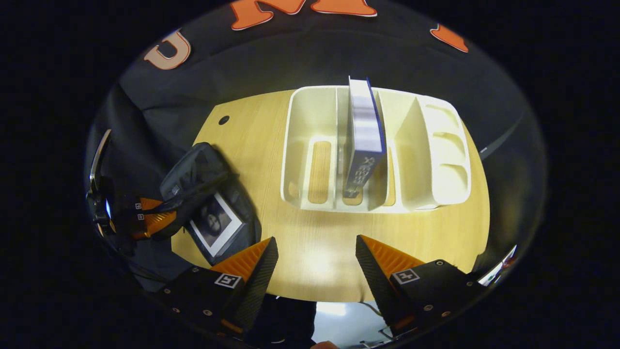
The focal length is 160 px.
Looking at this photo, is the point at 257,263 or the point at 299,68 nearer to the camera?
the point at 257,263

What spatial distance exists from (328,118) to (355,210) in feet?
0.783

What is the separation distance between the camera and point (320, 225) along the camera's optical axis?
331 mm

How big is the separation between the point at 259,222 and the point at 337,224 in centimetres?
19.0

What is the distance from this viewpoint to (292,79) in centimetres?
44.4

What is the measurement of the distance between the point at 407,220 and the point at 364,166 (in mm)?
237

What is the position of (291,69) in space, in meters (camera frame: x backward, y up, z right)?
(-0.388, 0.403, -0.062)

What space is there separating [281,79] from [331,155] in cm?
37.6

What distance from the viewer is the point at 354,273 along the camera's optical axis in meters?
0.274

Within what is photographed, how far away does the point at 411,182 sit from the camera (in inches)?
10.71

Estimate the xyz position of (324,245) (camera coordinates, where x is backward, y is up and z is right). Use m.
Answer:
(-0.313, -0.164, 0.030)

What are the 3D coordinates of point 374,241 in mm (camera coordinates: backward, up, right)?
(-121, -63, 56)

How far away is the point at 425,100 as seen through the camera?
202 millimetres

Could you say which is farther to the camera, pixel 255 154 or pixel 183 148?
pixel 183 148

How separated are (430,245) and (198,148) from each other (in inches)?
29.30

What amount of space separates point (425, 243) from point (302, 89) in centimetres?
45.6

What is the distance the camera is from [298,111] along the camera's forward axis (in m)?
0.279

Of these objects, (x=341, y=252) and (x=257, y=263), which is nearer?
(x=257, y=263)

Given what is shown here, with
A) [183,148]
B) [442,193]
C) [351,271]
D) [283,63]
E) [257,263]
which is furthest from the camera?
[183,148]

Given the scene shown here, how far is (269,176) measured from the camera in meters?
0.404

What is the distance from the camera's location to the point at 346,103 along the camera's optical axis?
27.2cm

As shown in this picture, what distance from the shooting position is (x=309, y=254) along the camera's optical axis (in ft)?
1.019

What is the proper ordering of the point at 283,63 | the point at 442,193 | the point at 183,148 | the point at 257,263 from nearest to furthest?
the point at 257,263, the point at 442,193, the point at 283,63, the point at 183,148
